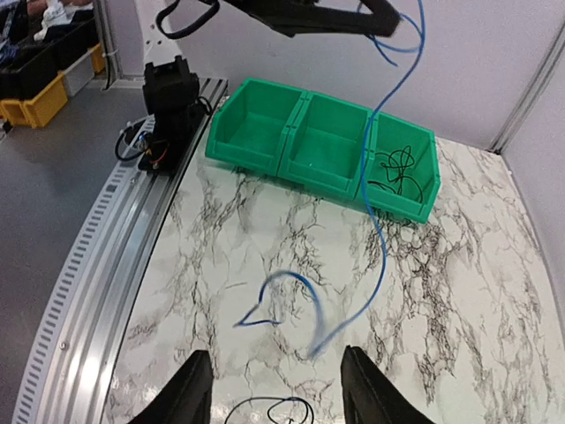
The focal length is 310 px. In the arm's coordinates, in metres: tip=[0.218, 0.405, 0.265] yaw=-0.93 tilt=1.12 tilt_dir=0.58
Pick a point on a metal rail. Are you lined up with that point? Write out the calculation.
Metal rail: at (71, 361)
Going straight down, the gripper lands at: (251, 397)
Offset right in the picture ≈ -0.224 m
Offset up in the picture ≈ 0.014 m
Picture right, in the arm's axes = (cos(yaw), sin(yaw)) = (cos(-0.93), sin(-0.93)) = (0.598, -0.802)
Picture up, in the arm's axes = (-sin(yaw), cos(yaw)) = (0.802, 0.598)
Move = offset right × picture right + offset up × picture up = -0.224 × (0.598, -0.802) + 0.014 × (0.802, 0.598) = (-0.123, 0.188) m
Goal = tip + move = (0.218, 0.405) + (-0.123, 0.188) = (0.095, 0.593) m
Length of the move = √((-0.123)² + 0.188²) = 0.225 m
Lined up (within 0.02 m)? 0.225 ≥ 0.02, so no
